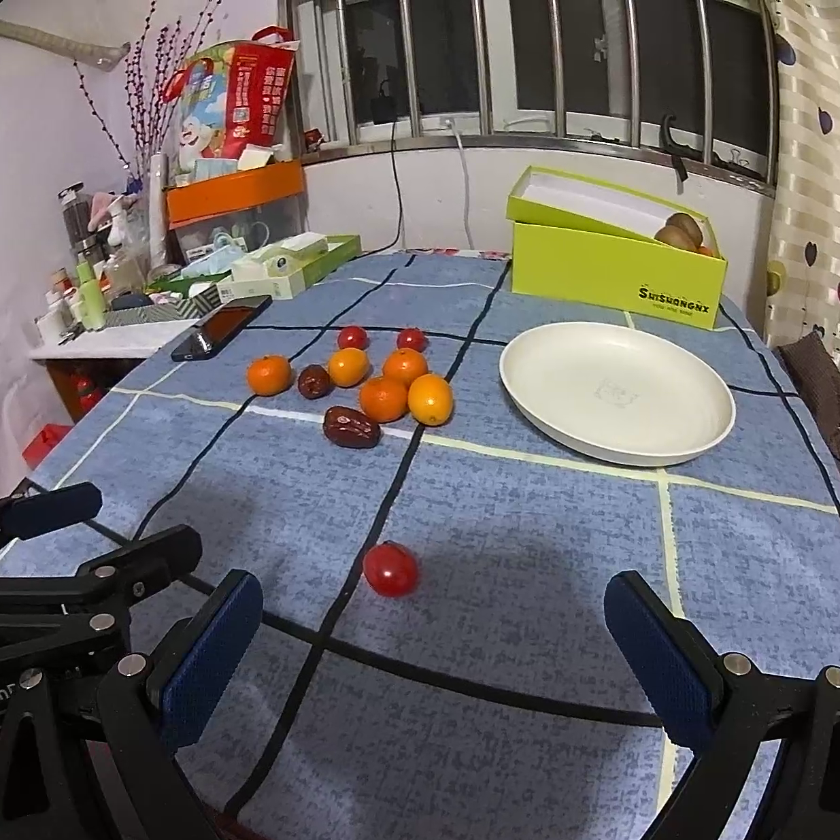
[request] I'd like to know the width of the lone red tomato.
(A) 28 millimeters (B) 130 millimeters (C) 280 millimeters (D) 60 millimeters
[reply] A
